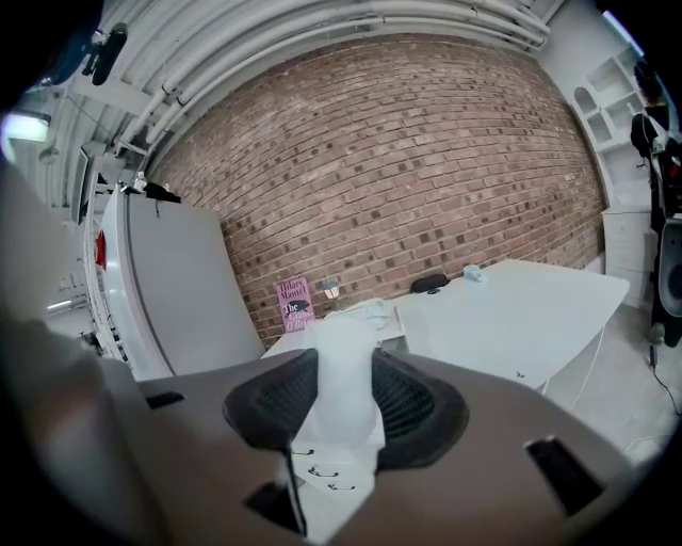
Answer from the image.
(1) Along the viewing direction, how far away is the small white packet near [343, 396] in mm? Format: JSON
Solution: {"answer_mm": 99}
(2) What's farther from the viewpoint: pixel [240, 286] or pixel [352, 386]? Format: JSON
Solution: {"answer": "pixel [240, 286]"}
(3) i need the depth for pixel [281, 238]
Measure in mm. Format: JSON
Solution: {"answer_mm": 786}
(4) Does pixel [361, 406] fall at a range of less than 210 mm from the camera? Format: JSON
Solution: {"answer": true}
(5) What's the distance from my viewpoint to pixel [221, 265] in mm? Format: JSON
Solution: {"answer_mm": 708}
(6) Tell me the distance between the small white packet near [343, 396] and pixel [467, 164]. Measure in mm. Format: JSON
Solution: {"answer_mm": 1023}
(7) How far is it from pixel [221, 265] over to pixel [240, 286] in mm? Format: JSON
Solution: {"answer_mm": 197}
